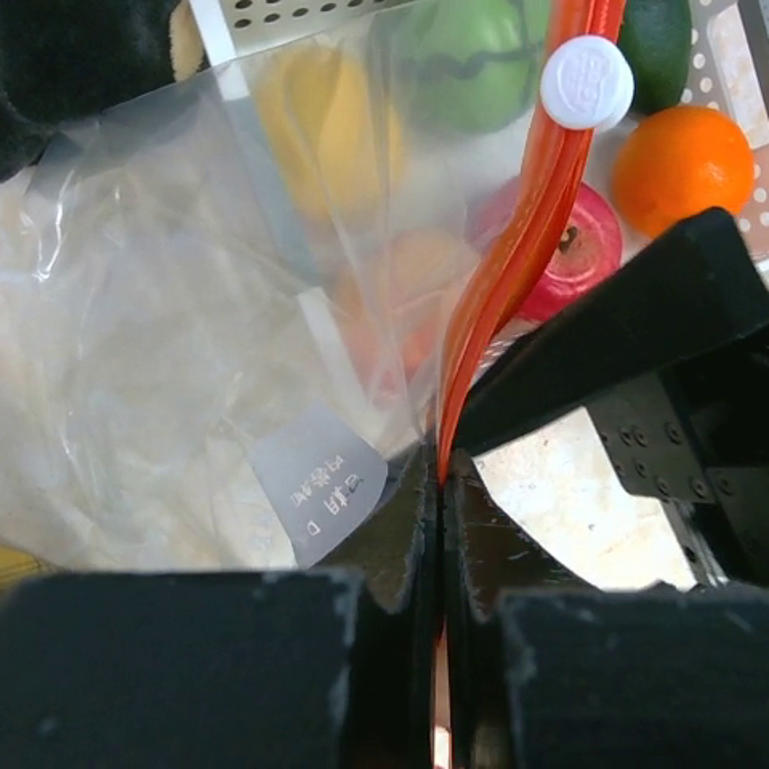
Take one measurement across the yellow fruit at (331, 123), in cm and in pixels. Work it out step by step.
Physical span ≈ 8.9 cm
Edges: (304, 48), (365, 214)
Apparent span = √((365 − 304)² + (214 − 48)²) = 177 px
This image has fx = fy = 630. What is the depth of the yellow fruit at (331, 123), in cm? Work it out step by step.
Depth = focal length × physical span ÷ apparent span = 630 × 8.9 ÷ 177 = 31.7 cm
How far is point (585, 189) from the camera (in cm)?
31.2
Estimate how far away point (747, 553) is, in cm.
14.8
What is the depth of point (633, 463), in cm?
18.5
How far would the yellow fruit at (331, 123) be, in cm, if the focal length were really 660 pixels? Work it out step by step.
Depth = focal length × physical span ÷ apparent span = 660 × 8.9 ÷ 177 = 33.2 cm
